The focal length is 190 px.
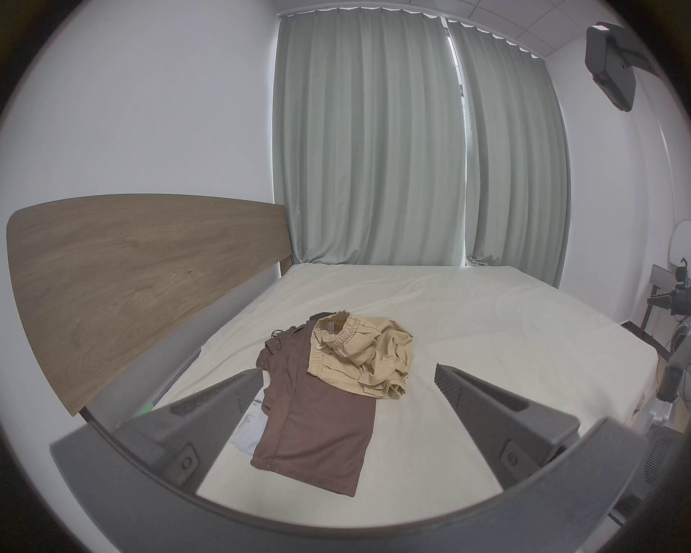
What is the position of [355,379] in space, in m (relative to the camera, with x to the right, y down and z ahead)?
(0.021, 0.224, 0.377)

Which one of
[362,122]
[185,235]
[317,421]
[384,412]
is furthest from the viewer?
[362,122]

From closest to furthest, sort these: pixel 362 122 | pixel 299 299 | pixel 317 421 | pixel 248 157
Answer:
pixel 317 421 < pixel 299 299 < pixel 248 157 < pixel 362 122

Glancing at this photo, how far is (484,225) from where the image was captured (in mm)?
1300

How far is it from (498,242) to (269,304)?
181.9 centimetres

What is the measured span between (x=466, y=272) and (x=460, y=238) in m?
0.311

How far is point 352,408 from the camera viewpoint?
31.9 centimetres

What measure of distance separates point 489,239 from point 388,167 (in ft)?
3.415

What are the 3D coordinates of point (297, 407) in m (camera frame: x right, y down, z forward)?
(-0.089, 0.242, 0.297)

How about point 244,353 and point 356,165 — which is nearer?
point 244,353

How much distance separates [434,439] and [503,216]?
1754mm

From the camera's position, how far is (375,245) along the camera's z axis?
1.445 metres

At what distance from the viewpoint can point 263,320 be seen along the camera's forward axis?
65.6cm

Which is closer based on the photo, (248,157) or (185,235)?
(185,235)

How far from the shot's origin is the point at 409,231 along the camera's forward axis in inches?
54.86

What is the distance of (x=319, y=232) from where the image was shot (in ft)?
4.713

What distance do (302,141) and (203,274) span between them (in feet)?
3.930

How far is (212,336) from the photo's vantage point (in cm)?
53.7

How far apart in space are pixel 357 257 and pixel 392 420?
1.244 metres

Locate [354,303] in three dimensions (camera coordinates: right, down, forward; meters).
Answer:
(0.040, 0.116, 0.807)

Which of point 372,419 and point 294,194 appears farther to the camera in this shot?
point 294,194

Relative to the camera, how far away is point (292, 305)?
0.783 meters

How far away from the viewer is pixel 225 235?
683mm
